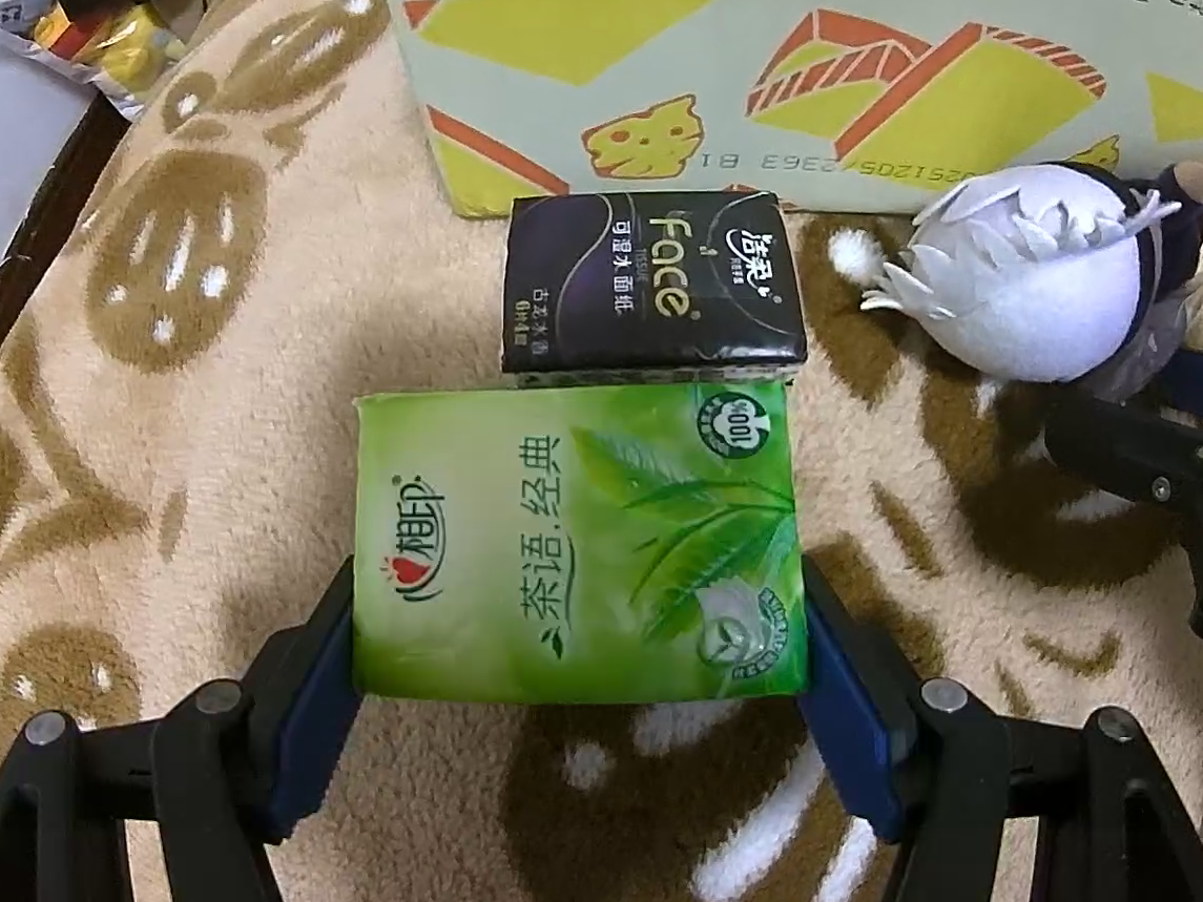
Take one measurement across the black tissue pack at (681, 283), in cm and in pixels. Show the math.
True size ~ 6.3 cm
Edges: (504, 287), (797, 281)
Size in the image = sqrt((797 - 504)**2 + (287 - 281)**2) = 293 px
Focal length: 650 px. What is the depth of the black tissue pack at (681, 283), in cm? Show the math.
Depth = focal length * true size / size in the image = 650 * 6.3 / 293 = 14.0 cm
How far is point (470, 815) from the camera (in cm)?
12.0
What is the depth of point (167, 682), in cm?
13.9
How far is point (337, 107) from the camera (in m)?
0.21
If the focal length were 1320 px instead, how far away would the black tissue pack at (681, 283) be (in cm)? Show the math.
Depth = focal length * true size / size in the image = 1320 * 6.3 / 293 = 28.4 cm
